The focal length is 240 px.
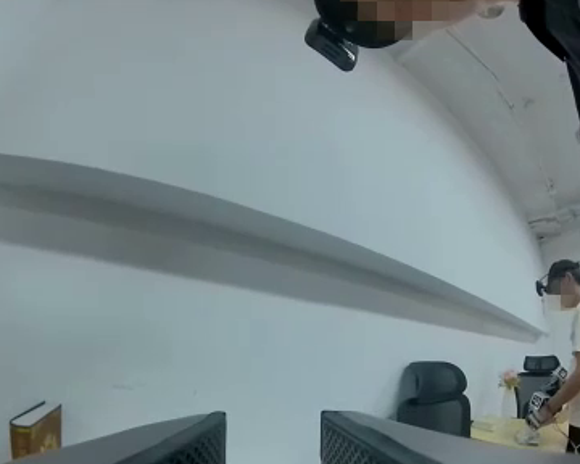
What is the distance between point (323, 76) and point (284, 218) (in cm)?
64.0

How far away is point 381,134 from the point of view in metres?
0.971

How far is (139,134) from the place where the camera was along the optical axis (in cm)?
48.1

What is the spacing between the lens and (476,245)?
1210 mm

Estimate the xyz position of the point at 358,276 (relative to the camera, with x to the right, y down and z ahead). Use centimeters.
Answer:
(23.0, 14.2, 78.9)

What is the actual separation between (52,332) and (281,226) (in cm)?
58.4

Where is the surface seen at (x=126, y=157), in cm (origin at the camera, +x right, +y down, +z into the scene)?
(-33.7, -17.3, 46.1)

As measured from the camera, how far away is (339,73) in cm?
96.8

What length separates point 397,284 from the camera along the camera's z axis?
0.882m

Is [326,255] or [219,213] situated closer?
[219,213]

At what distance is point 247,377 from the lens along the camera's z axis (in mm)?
519

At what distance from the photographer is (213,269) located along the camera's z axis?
566mm

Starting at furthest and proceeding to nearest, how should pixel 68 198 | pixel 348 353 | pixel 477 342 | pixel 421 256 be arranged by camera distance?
pixel 477 342, pixel 421 256, pixel 348 353, pixel 68 198

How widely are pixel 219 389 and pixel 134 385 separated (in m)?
0.199

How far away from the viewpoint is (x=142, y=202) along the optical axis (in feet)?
1.702

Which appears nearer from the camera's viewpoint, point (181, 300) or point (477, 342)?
point (181, 300)

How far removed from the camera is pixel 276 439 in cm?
49.3

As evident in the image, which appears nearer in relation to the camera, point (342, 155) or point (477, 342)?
point (342, 155)

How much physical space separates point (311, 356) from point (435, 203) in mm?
892

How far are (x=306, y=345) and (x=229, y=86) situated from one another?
0.749 m

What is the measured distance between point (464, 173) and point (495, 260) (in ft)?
1.949

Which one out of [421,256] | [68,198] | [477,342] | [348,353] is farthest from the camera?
[477,342]

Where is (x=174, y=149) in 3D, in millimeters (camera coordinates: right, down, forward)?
(-248, -192, 513)
